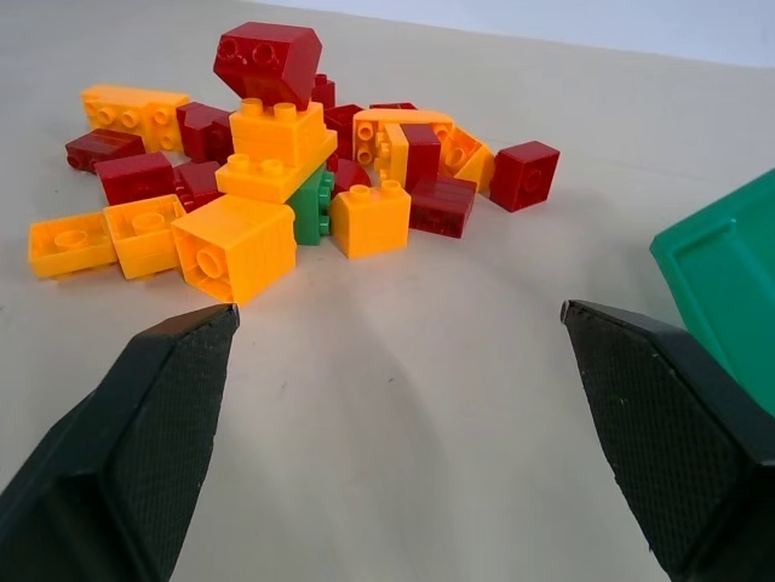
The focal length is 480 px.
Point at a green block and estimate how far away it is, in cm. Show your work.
Pixel: (310, 200)
Endpoints: (306, 243), (311, 175)
Span in pixels = √((311 − 306)² + (243 − 175)²) = 68 px
True span ≈ 3.2 cm
Distance from the camera = focal length × true span / span in pixels = 480 × 3.2 / 68 = 22.6 cm
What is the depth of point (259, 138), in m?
0.19
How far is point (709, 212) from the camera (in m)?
0.19
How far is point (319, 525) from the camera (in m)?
0.13
